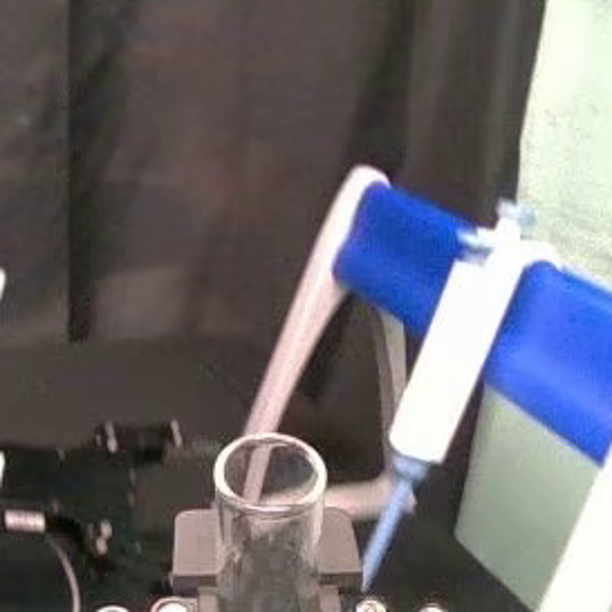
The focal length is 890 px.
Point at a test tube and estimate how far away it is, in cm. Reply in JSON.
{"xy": [270, 478], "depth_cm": 14.4}
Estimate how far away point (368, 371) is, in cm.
103.8
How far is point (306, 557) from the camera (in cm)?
13.9
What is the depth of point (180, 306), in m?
0.98
